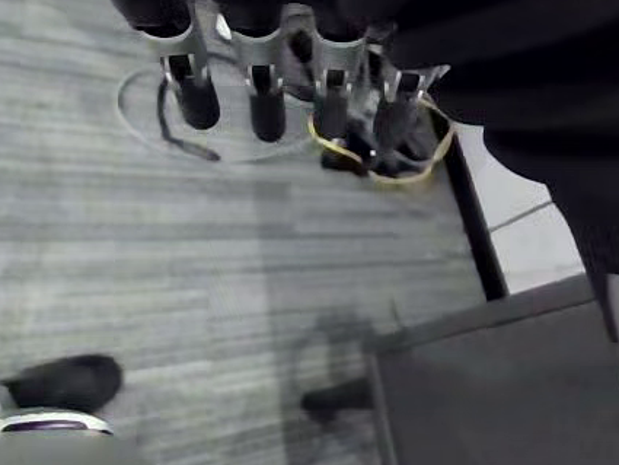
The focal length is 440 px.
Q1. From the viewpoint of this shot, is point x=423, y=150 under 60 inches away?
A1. yes

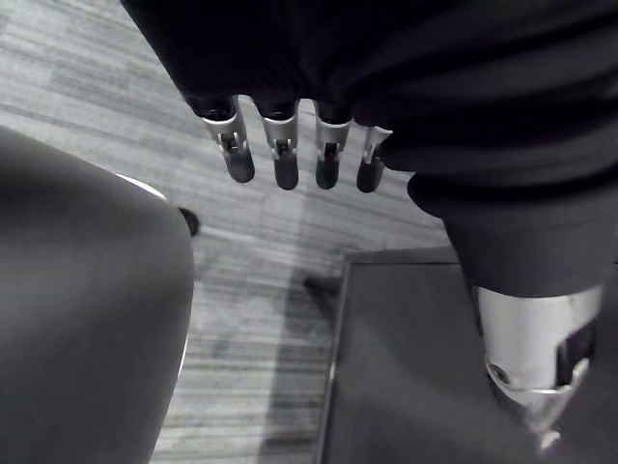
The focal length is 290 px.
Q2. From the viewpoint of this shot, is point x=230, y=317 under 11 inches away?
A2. no

